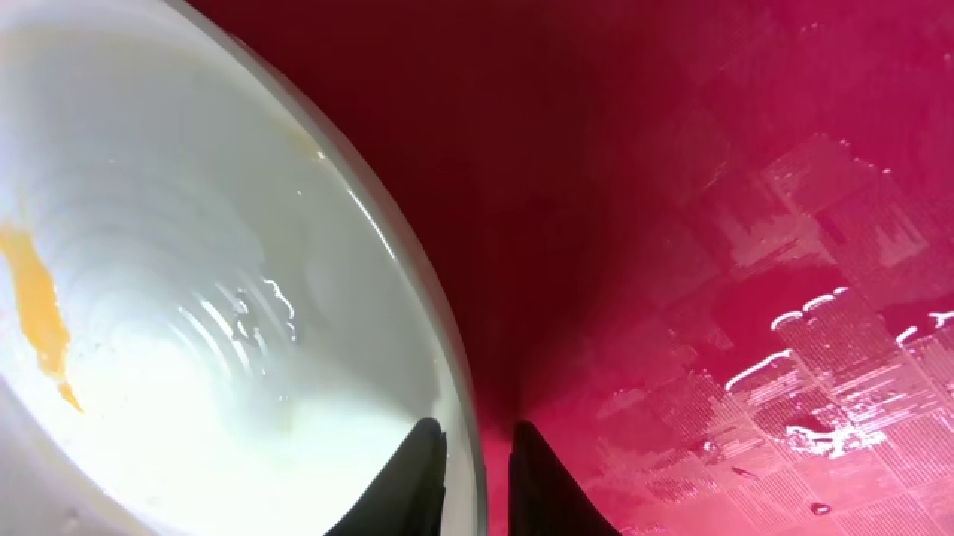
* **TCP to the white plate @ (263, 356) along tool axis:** 0.02 m.
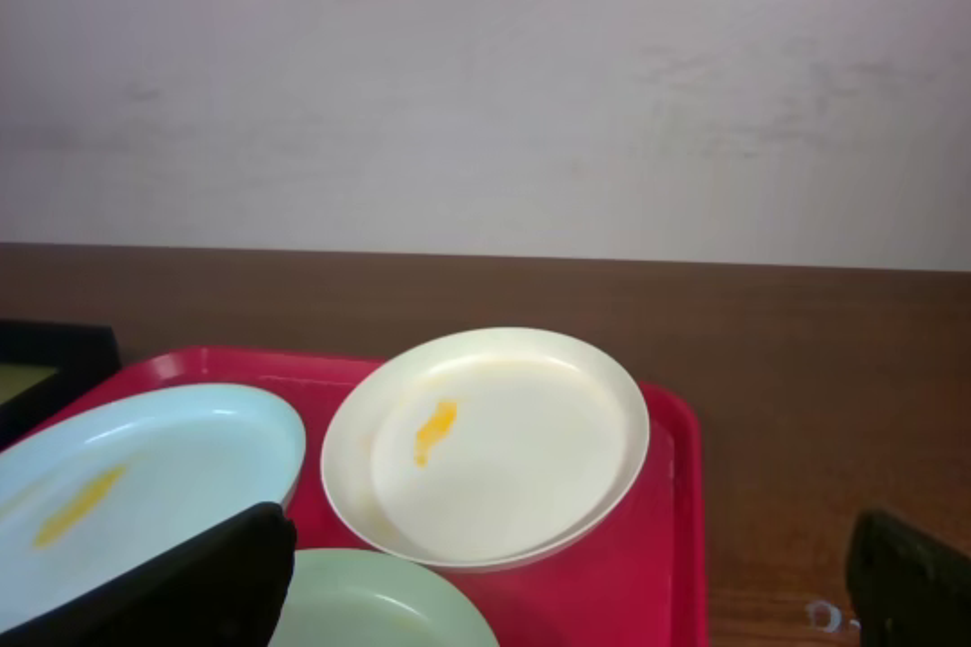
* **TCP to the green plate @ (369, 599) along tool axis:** 0.12 m.
